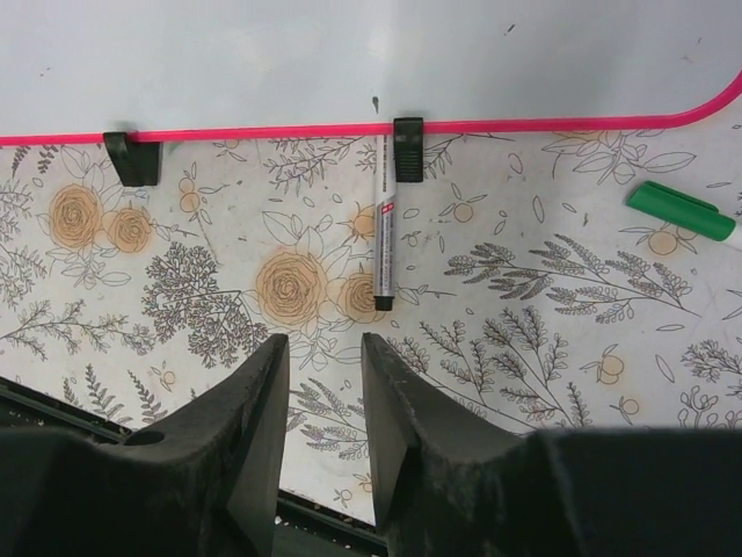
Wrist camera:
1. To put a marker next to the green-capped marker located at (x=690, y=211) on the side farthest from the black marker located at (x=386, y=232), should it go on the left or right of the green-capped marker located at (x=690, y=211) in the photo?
Right
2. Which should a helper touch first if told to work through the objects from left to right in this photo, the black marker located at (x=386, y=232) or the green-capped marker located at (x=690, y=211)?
The black marker
